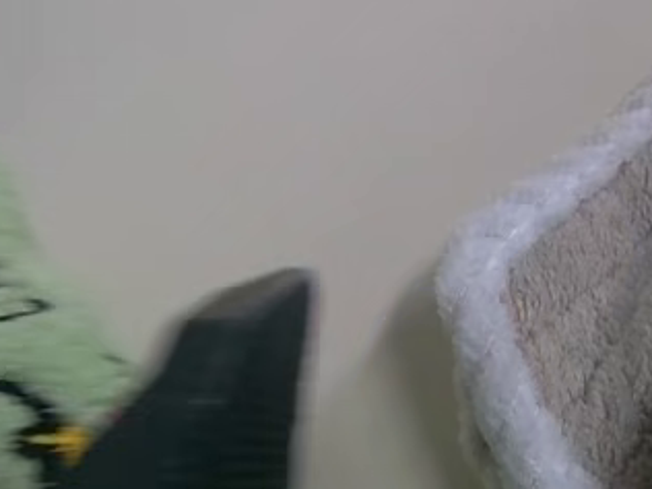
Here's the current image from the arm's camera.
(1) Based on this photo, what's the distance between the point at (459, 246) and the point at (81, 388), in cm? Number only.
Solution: 5.6
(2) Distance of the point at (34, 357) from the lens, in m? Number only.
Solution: 0.121
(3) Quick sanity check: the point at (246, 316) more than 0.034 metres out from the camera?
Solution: yes
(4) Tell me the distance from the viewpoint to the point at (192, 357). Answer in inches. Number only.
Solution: 3.1
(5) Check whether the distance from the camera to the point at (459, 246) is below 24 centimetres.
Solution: yes
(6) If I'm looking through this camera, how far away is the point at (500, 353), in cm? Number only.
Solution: 10.1
